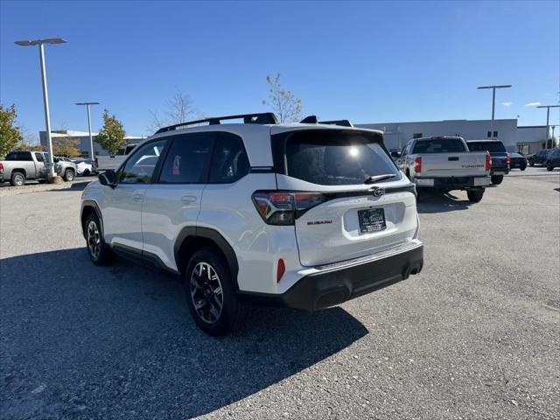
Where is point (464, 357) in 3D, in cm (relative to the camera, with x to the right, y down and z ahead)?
(145, 116, 316)

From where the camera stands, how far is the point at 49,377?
9.64ft

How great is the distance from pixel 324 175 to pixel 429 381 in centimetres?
167

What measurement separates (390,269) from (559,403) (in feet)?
4.60

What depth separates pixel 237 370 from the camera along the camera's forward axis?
9.90 ft

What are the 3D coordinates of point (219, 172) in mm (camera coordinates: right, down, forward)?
(-521, -319, 3438)

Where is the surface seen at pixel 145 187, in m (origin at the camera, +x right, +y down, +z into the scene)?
(-1.45, -0.24, 4.33)

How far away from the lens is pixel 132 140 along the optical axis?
54438 millimetres

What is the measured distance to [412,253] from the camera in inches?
142

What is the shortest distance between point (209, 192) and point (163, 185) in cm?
91

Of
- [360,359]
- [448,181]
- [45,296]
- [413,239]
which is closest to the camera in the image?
[360,359]

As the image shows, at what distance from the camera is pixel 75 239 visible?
7.59 meters

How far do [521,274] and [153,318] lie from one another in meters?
4.51

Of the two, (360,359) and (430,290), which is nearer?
(360,359)

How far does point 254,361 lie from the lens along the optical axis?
3.14 metres

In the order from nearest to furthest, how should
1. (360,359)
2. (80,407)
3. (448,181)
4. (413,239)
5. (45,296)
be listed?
1. (80,407)
2. (360,359)
3. (413,239)
4. (45,296)
5. (448,181)

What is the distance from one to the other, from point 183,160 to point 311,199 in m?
1.59

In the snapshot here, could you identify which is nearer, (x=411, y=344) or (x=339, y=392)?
(x=339, y=392)

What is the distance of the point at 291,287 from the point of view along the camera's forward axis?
2.88 m

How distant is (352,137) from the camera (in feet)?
11.6

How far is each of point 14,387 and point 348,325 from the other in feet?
8.83

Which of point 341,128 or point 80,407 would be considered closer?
point 80,407

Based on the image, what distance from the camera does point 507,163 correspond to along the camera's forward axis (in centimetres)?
1605
